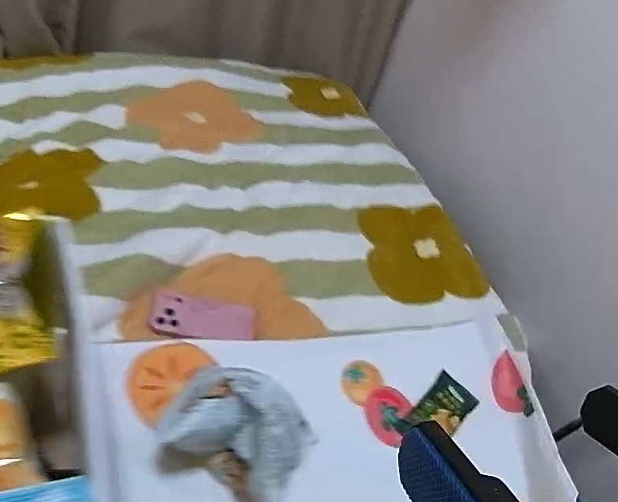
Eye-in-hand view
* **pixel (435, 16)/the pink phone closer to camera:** The pink phone.
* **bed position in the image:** (236, 172)
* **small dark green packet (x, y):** (446, 402)
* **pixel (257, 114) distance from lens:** 1.124 m.
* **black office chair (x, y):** Not in this picture.
